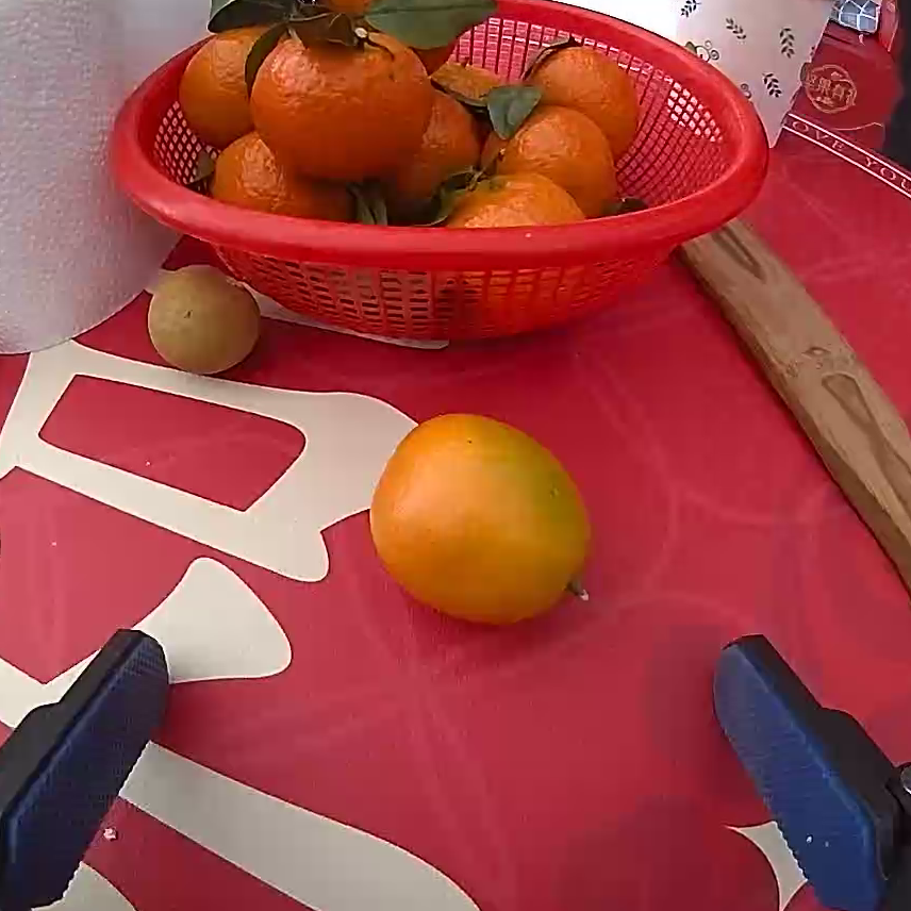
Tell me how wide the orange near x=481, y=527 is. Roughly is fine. 4 cm
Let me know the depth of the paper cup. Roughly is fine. 18 cm
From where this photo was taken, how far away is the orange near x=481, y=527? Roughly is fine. 10 cm
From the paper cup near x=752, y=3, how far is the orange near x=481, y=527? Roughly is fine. 22 cm
